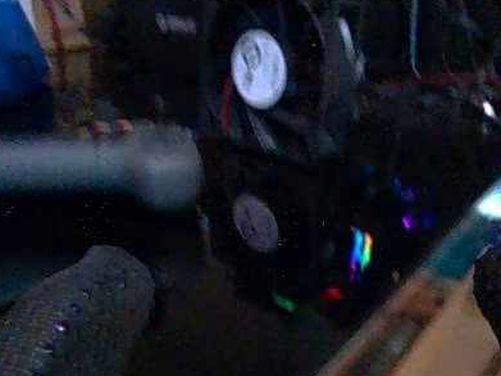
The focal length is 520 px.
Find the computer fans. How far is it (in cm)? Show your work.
Pixel: (259, 67)
Endpoints: (205, 71), (360, 71)
Size in pixels = 360 − 205 = 155 px
Real size ≈ 12.4 cm
Depth = focal length × real size ÷ size in pixels = 520 × 12.4 ÷ 155 = 41.6 cm
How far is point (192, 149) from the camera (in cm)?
29.2
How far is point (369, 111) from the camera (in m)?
0.527
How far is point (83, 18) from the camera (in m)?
0.819
